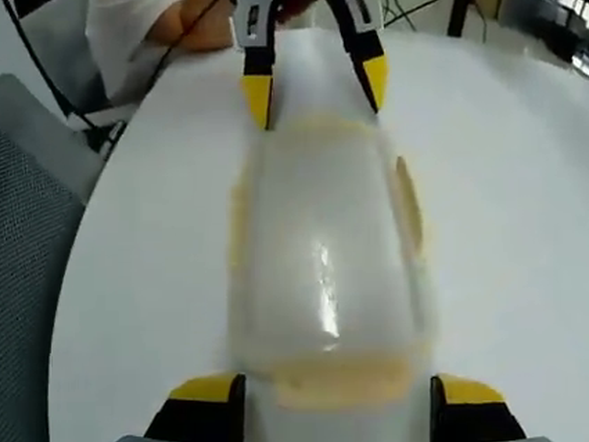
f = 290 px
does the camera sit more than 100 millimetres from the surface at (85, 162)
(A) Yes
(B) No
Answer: (A) Yes
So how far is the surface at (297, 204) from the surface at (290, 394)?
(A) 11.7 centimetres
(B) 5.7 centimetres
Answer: (A) 11.7 centimetres
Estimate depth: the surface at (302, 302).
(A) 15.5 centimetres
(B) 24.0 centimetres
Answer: (A) 15.5 centimetres
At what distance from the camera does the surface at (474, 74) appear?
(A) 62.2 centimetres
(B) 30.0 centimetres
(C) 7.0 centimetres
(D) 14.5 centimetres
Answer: (B) 30.0 centimetres
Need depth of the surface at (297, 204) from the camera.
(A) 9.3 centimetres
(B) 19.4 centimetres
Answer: (B) 19.4 centimetres
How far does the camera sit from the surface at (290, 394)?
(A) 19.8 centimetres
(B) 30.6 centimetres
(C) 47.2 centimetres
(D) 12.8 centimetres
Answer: (D) 12.8 centimetres
